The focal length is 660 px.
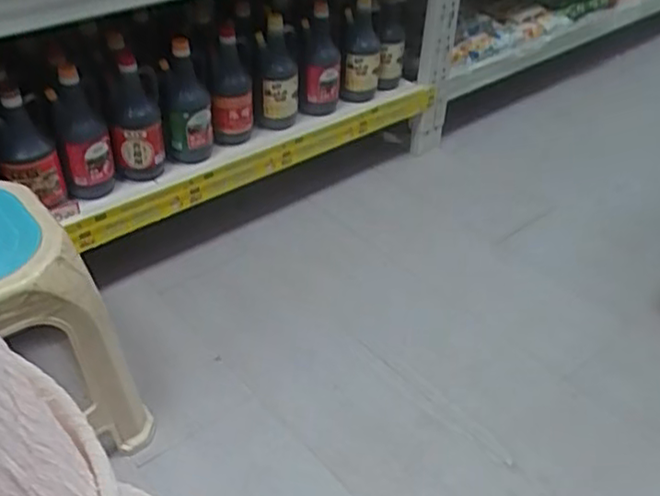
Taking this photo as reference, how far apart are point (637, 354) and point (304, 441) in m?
0.582

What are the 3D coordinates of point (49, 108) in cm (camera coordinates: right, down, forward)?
(-43.6, -21.7, 103.0)

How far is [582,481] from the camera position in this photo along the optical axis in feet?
2.967

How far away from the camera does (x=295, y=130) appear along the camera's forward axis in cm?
129.5

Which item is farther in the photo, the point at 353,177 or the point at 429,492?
the point at 353,177

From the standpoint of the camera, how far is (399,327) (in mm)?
1149

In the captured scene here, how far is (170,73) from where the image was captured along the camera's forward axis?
1.131m

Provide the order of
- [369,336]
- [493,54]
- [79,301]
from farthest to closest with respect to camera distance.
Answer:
[493,54], [369,336], [79,301]

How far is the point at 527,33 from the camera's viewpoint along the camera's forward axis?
1.723 meters

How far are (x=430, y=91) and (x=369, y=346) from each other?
2.233 ft

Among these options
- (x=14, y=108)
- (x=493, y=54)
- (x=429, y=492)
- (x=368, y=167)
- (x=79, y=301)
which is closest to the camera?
(x=79, y=301)

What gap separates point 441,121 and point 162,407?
0.933m

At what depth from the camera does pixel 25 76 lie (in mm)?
1039

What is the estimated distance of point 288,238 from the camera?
133.5cm

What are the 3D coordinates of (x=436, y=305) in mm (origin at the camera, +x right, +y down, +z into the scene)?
(193, 104, 1202)

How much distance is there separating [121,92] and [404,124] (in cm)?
67.6

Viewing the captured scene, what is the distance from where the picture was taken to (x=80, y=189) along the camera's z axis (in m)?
1.082

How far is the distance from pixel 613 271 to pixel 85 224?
1018mm

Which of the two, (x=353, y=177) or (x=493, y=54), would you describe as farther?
(x=493, y=54)

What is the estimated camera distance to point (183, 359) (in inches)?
42.06

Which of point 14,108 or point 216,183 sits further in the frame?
point 216,183

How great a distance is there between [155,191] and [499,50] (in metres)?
0.966

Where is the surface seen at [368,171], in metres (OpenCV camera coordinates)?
(0.085, -0.167, 1.461)
